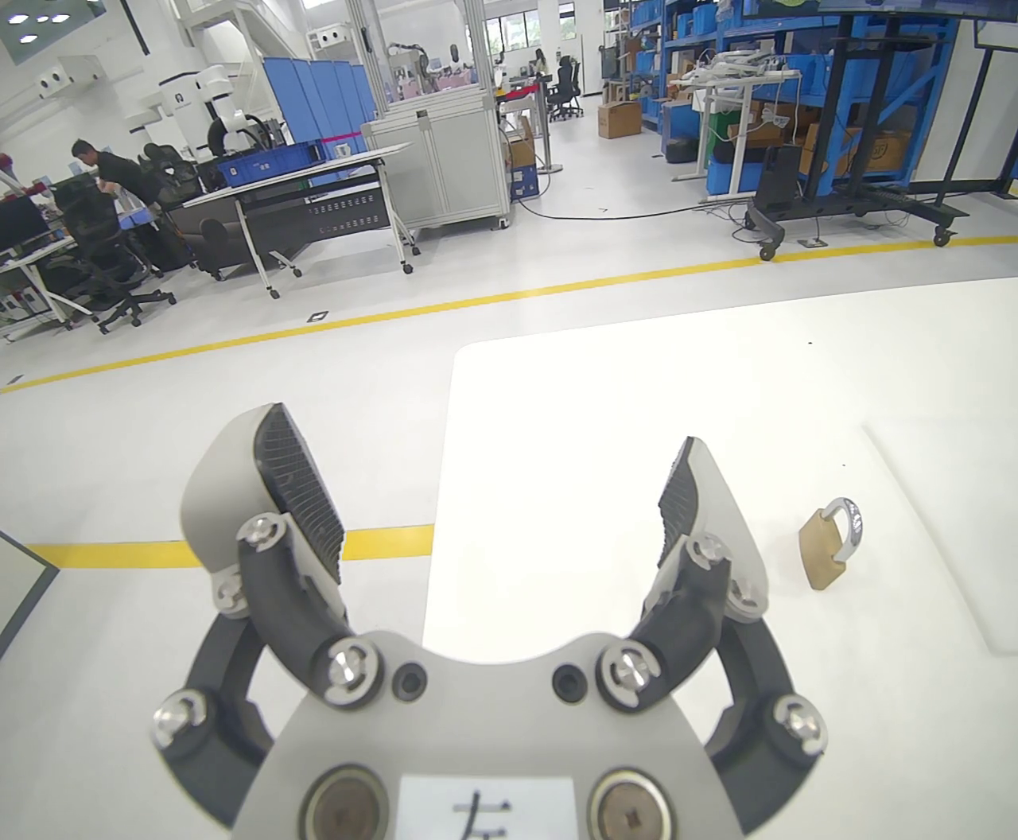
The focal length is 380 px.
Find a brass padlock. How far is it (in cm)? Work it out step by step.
Position in the image: (825, 552)
Endpoints: (807, 521), (847, 558)
Apparent size = √((847 − 807)² + (558 − 521)²) = 54 px
Physical size ≈ 3.5 cm
Distance from the camera = focal length × physical size ÷ apparent size = 380 × 3.5 ÷ 54 = 24.6 cm
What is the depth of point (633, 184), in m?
3.342
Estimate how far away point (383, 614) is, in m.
1.046
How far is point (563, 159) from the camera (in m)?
4.470
